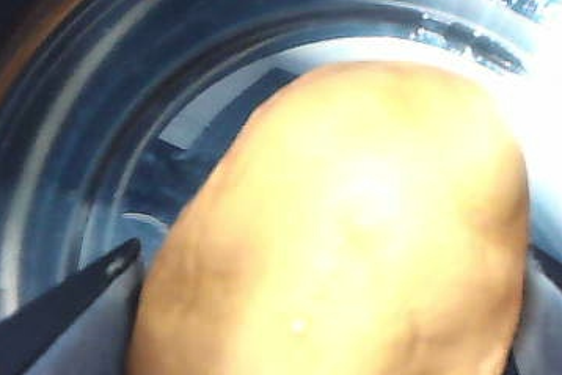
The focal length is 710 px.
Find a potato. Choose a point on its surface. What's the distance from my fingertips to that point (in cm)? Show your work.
Where the fingertips would meet: at (324, 258), depth ≈ 13.4 cm
Potato: at (335, 264), depth ≈ 9.7 cm
Ahead = object depth - fingertip depth = 9.7 - 13.4 = -3.7 cm
Right of the fingertips ≈ 0.2 cm
Down from the fingertips ≈ -0.6 cm
Total distance = √(ahead² + right² + down²) = √((-3.7)² + 0.2² + (-0.6)²) = 3.8 cm
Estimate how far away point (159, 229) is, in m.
0.189
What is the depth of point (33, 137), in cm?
16.9
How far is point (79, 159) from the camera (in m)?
0.179
